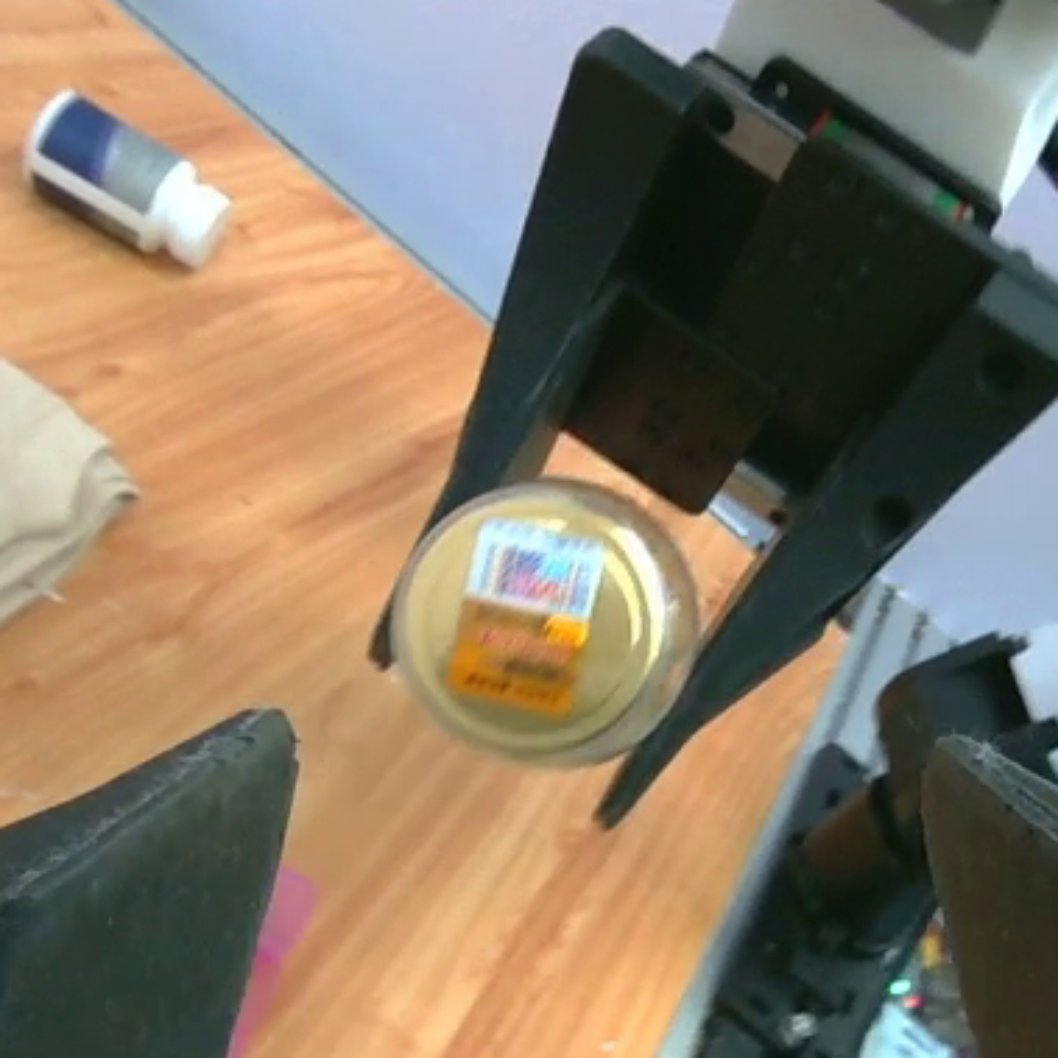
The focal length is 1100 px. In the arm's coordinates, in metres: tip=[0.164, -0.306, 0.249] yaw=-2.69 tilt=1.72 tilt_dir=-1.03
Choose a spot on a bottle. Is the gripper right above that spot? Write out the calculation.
Bottle: at (537, 621)
Spot straight below the gripper: below the image
Offset right in the image ≈ -0.014 m
Offset up in the image ≈ 0.014 m
Image right, in the arm's axes = (cos(yaw), sin(yaw)) = (cos(-2.69), sin(-2.69)) = (-0.900, -0.436)
Image up, in the arm's axes = (-sin(yaw), cos(yaw)) = (0.436, -0.900)
Move = offset right × image right + offset up × image up = -0.014 × (-0.900, -0.436) + 0.014 × (0.436, -0.900) = (0.019, -0.006) m
Goal = tip + move = (0.164, -0.306) + (0.019, -0.006) = (0.183, -0.312) m
Distance to move = √(0.019² + (-0.006)²) = 0.01992 m
Lined up (within 0.02 m)? 0.01992 < 0.02, so yes
